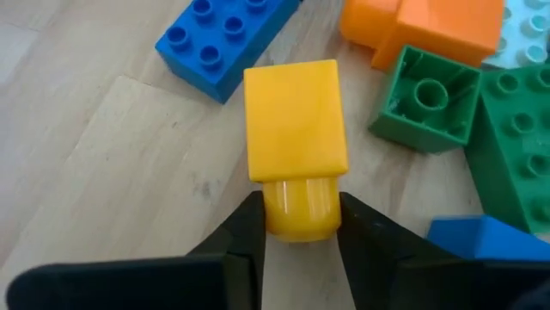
**Question:** If the yellow brick at (295,120) were shoved sideways into the small blue brick at (212,44), which side of the yellow brick at (295,120) would take the hit, left or right, as the camera sees it?
**Answer:** left

**Question:** Which side of the small blue brick at (212,44), right or left from the camera's view, is nearer to the yellow brick at (295,120) for a hand to reach in?
**Answer:** right

